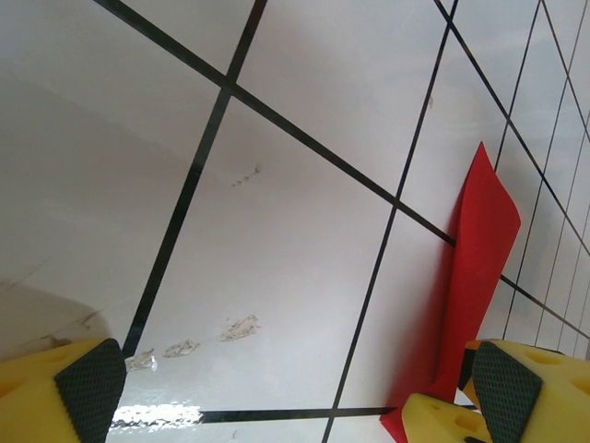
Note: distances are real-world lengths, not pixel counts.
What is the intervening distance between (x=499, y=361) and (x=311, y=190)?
0.263 feet

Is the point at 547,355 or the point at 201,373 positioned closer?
the point at 547,355

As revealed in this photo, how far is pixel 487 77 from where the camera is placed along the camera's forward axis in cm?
22.3

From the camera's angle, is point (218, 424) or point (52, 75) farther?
point (218, 424)

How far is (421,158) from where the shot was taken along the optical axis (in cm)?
18.4

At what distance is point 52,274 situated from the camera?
85mm

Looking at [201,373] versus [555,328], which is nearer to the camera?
[201,373]

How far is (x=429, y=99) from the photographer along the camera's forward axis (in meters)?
0.182

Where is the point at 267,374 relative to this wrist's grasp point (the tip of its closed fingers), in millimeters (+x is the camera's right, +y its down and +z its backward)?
(-11, 21, -40)

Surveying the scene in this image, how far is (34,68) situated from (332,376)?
0.147m

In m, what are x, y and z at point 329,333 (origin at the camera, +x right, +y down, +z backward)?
(0.015, 0.046, -0.153)

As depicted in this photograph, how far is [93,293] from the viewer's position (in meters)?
0.092

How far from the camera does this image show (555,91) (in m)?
0.311

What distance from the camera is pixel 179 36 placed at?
0.321ft

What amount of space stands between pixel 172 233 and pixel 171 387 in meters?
0.047

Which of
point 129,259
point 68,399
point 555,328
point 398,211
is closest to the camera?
point 68,399

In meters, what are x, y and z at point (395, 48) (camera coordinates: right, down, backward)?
(0.045, -0.077, -0.159)

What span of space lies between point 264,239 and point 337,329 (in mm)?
59

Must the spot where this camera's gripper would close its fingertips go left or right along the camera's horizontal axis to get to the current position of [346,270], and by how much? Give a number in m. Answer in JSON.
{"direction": "right", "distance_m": 0.021}

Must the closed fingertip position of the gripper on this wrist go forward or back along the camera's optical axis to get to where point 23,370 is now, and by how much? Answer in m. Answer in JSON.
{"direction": "back", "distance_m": 0.020}

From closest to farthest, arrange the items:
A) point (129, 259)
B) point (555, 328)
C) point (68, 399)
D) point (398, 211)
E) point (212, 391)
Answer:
point (68, 399) < point (129, 259) < point (212, 391) < point (398, 211) < point (555, 328)

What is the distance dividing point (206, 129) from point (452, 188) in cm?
15.6

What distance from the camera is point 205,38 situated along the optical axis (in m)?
0.103

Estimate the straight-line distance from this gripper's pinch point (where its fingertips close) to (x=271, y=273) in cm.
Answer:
4.0

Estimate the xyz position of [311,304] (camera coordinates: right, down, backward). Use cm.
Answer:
(0.7, 3.2, -14.4)

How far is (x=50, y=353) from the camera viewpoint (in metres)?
0.081

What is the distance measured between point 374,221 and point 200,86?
9.6cm
